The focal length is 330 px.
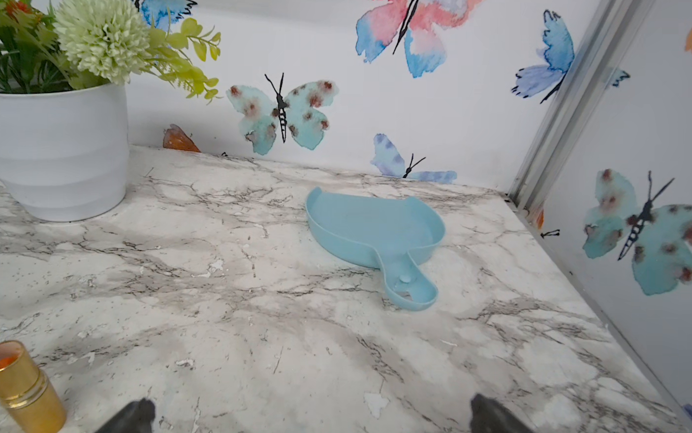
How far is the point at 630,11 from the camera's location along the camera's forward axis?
413 mm

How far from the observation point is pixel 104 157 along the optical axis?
0.892ft

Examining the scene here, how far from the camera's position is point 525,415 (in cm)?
22.7

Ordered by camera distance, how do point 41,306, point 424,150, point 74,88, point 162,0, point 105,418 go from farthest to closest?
point 424,150 > point 162,0 > point 74,88 > point 41,306 > point 105,418

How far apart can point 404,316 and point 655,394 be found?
0.180 meters

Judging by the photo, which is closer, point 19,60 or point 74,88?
point 19,60

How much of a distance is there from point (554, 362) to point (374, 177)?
0.278 m

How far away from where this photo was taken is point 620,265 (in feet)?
1.302

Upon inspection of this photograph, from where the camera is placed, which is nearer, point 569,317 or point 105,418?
point 105,418

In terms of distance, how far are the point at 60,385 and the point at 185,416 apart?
0.256 feet

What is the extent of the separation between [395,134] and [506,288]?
0.814 ft

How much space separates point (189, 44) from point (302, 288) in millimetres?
225

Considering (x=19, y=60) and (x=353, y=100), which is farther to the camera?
(x=353, y=100)

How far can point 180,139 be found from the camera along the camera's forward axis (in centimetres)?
46.6

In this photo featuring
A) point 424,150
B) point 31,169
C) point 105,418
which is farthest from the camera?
point 424,150

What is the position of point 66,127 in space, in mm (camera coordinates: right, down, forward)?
(-219, -65, 234)

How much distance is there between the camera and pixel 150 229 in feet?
0.967

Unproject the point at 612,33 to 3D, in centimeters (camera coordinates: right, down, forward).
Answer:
(29.3, -19.0, 42.4)

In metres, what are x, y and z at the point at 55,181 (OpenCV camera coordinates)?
(-0.246, -0.028, 0.250)

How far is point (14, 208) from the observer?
0.279 meters

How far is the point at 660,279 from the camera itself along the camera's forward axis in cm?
36.0

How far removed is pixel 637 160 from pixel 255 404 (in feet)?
1.458

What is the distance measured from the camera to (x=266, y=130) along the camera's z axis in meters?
0.473
